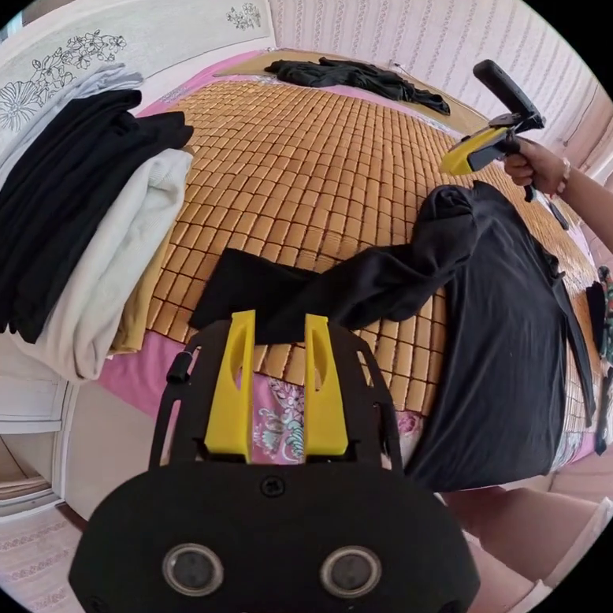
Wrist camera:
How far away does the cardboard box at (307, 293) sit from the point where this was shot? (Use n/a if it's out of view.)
n/a
